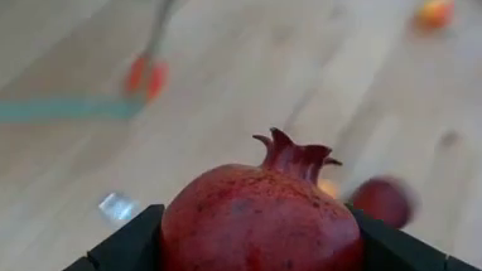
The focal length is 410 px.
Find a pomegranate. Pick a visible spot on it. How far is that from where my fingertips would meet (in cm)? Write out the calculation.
Where the fingertips would meet: at (253, 219), depth ~ 11.0 cm
Pomegranate: at (260, 251), depth ~ 7.6 cm
Forward = object depth - fingertip depth = 7.6 - 11.0 = -3.4 cm
Right of the fingertips ~ -0.2 cm
Down from the fingertips ~ 0.0 cm
Total distance = sqrt(forward**2 + right**2 + down**2) = sqrt((-3.4)**2 + (-0.2)**2 + 0.0**2) = 3.4 cm
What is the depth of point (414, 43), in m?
0.454
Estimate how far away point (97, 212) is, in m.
0.286
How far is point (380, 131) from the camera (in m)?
0.394
